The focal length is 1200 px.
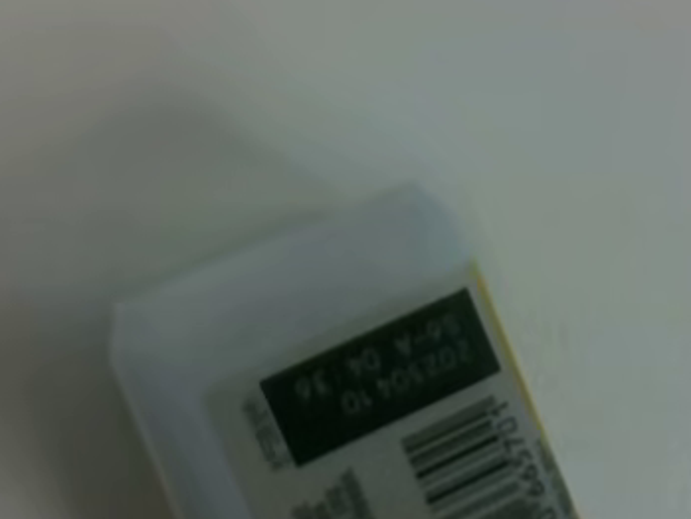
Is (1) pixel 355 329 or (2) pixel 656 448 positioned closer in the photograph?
(1) pixel 355 329

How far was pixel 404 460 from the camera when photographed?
0.126 m

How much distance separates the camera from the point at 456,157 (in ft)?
0.552

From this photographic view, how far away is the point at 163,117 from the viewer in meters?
0.160

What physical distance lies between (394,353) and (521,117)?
2.23 inches

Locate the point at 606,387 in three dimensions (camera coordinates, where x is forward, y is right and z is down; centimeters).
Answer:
(17.4, 3.8, 1.9)

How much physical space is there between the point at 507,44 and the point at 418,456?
0.224 ft

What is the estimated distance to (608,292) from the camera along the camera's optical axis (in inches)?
6.83

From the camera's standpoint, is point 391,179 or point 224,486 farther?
point 391,179

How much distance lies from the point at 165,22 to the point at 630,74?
66 millimetres

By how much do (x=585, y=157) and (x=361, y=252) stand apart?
0.187 feet

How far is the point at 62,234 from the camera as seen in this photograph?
158mm

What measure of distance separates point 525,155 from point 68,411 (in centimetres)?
7.1

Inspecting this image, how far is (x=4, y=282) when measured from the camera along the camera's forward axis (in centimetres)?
15.7

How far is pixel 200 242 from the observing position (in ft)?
0.530

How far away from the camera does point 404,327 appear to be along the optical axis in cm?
12.6

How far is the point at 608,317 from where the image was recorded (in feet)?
0.570

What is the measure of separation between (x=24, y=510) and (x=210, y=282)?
51 mm

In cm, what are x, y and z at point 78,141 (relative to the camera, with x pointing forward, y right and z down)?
(15.8, -3.4, -1.5)

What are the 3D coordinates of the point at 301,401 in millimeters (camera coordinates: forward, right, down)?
(124, -4, 15)

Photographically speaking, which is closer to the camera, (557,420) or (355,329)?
(355,329)
